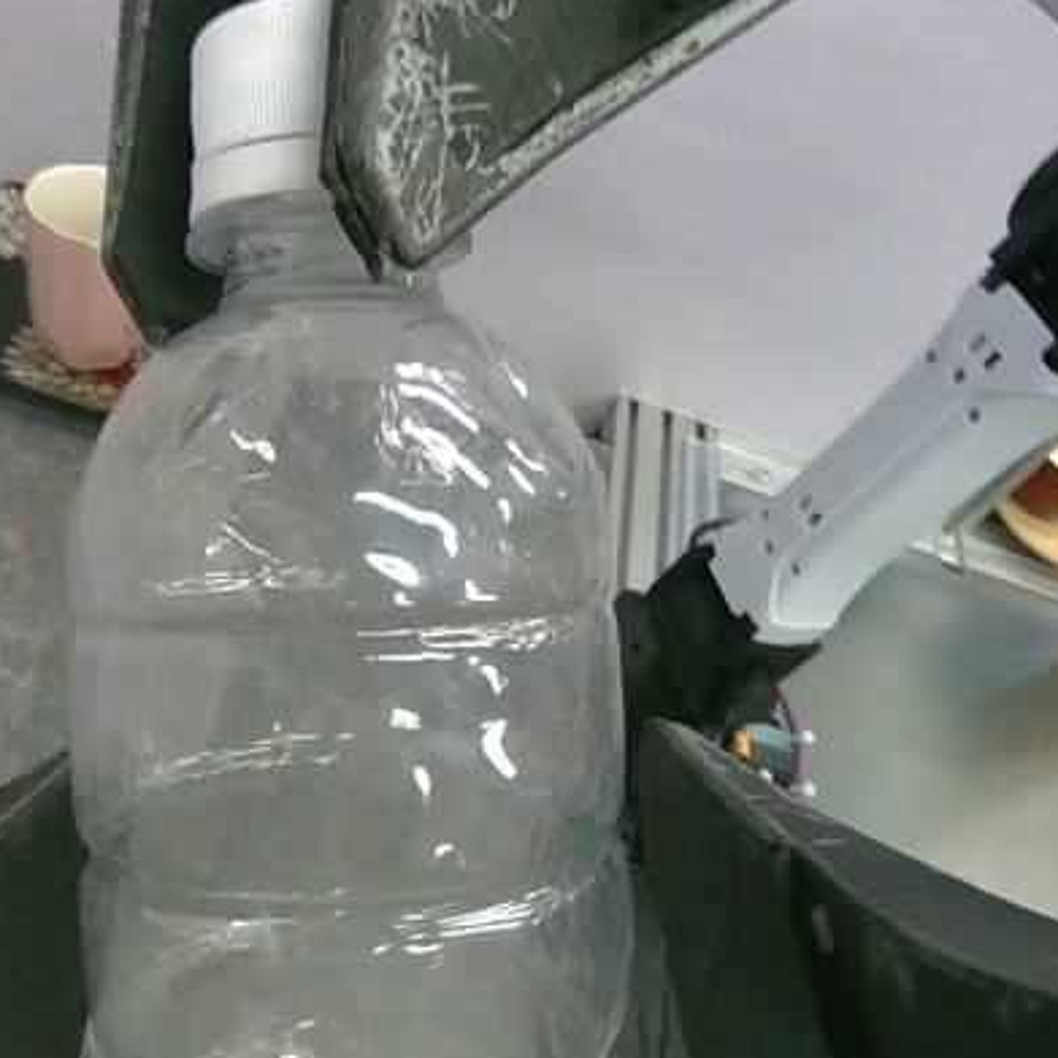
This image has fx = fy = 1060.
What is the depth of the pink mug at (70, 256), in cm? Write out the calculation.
True size ≈ 12.2 cm
Endpoints: (51, 170), (94, 365)
Apparent size = √((94 − 51)² + (365 − 170)²) = 200 px
Distance = focal length × true size ÷ apparent size = 1060 × 12.2 ÷ 200 = 64.7 cm
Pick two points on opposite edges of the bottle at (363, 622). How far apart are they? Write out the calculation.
True size ≈ 5.5 cm
Endpoints: (78, 619), (613, 625)
Apparent size = √((613 − 78)² + (625 − 619)²) = 535 px
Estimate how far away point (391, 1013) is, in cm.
9.8
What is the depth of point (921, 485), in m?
0.468
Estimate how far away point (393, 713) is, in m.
0.097
